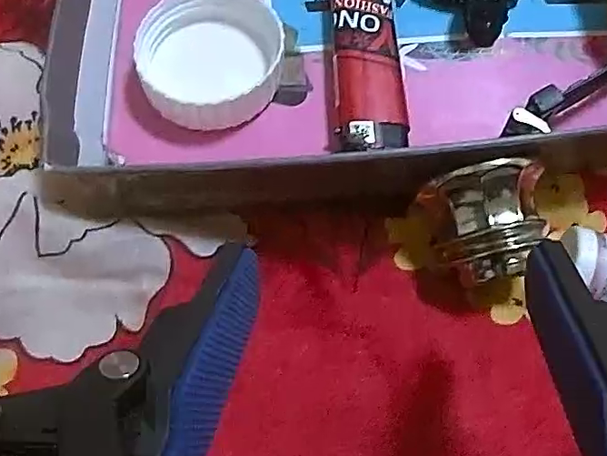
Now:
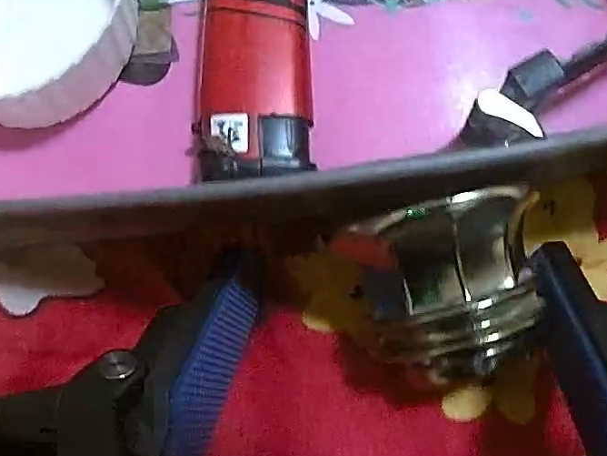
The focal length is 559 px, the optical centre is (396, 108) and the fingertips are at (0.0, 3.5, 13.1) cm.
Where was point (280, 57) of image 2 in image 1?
[388, 88]
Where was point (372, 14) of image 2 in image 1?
[438, 64]
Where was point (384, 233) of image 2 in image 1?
[441, 186]
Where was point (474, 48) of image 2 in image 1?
[506, 87]
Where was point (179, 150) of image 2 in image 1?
[318, 146]
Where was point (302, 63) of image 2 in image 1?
[400, 92]
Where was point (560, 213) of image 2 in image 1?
[562, 192]
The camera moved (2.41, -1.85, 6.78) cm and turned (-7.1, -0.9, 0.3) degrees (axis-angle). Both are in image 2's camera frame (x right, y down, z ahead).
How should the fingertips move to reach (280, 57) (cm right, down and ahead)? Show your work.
Same point in image 1: (388, 88)
Lens distortion: small
Corrected for the turn = (388, 88) rotated by (7.1, 0.9, -0.3) degrees = (396, 18)
Disparity in x = 396 − 280 = 116 px
Pixels from centre = 396 − 396 = 0 px
Depth = (focal length × move right − pixels from centre × move ahead) / disparity = (559 × 2.41 − 0 × 6.78) / 116 = (1347.19 − 0) / 116 = 1347.19 / 116 = 11.6 cm
Right of the camera = (x − centre x) × depth / focal length = (280 − 396) × 11.6 / 559 = -2.4 cm
Down from the camera = (y − centre y) × depth / focal length = (57 − 108) × 11.6 / 559 = -1.1 cm
Offset = (right, down, depth) − fingertips = (-2.4, -1.1, 11.6) − (0.0, 3.5, 13.1) = (-2.4, -4.6, -1.5) cm
Is that point where the fingertips would close? no
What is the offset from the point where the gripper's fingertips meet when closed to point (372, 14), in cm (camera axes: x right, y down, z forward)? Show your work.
Same point in image 1: (438, 64)
Lens distortion: small
Corrected for the turn = (438, 64) rotated by (7.1, 0.9, -0.3) degrees = (447, -7)
Disparity in x = 447 − 372 = 75 px
Pixels from centre = 447 − 396 = 51 px
Depth = (focal length × move right − pixels from centre × move ahead) / disparity = (559 × 2.41 − 51 × 6.78) / 75 = (1347.19 − 345.78) / 75 = 1001.41 / 75 = 13.4 cm
Right of the camera = (x − centre x) × depth / focal length = (372 − 396) × 13.4 / 559 = -0.6 cm
Down from the camera = (y − centre y) × depth / focal length = (14 − 108) × 13.4 / 559 = -2.3 cm
Offset = (right, down, depth) − fingertips = (-0.6, -2.3, 13.4) − (0.0, 3.5, 13.1) = (-0.6, -5.8, 0.3) cm
Is that point where the fingertips would close? no
